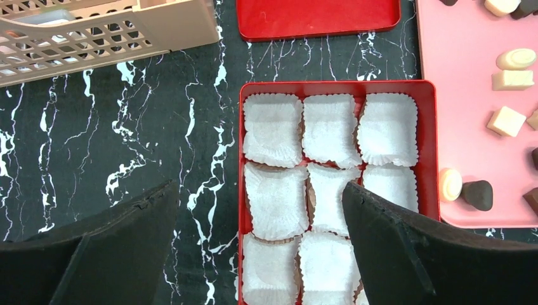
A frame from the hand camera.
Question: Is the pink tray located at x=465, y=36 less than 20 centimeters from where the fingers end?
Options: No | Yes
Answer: No

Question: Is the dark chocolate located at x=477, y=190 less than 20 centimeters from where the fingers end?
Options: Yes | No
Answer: No

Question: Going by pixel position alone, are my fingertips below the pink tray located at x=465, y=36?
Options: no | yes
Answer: yes

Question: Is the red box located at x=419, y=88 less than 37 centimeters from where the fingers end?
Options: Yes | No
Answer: Yes

